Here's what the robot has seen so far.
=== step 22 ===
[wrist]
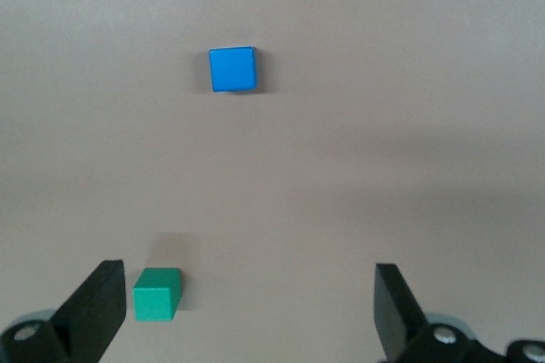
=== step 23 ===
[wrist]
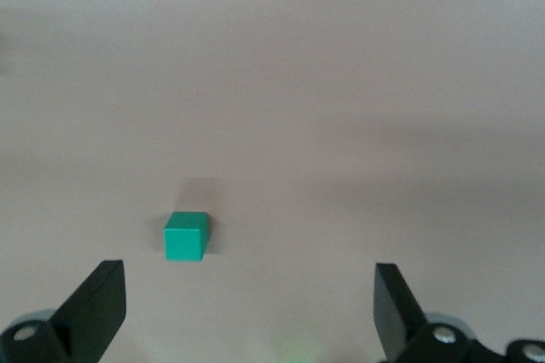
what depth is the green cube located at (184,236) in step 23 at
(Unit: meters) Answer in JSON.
{"result_m": 0.564}

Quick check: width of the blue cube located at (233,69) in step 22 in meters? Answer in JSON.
{"result_m": 0.056}

